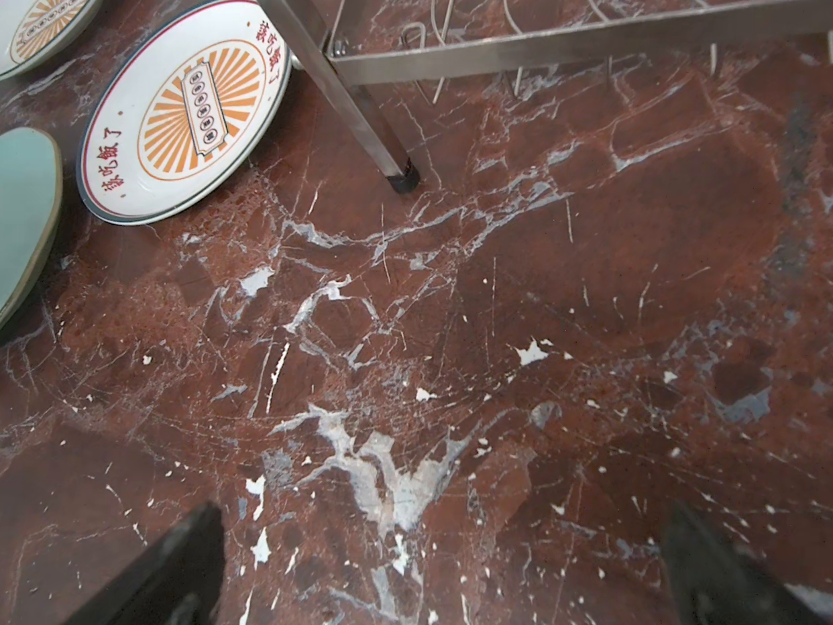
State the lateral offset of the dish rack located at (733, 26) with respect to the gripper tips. Probably 8.0 cm to the right.
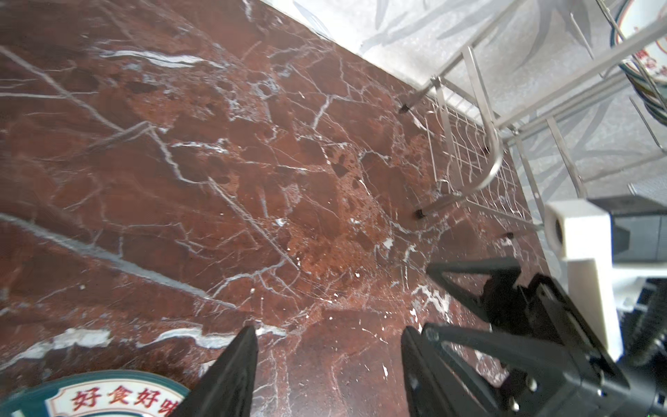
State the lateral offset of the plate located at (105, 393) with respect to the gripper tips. Probably 15.9 cm to the left.
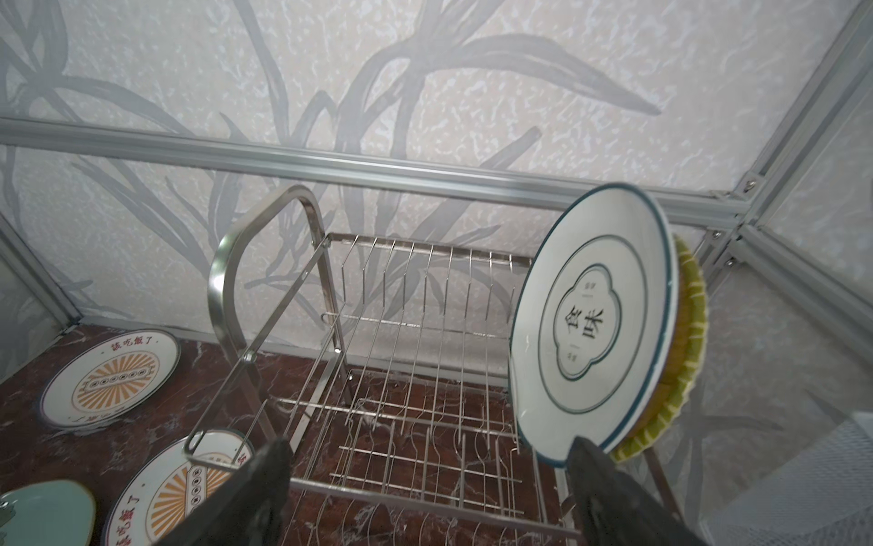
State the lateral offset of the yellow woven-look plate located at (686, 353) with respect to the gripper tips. Probably 14.2 cm to the right.
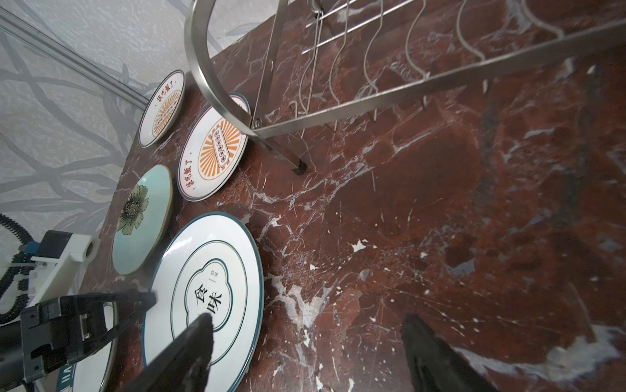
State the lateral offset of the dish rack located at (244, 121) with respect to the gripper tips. Probably 5.5 cm to the left.
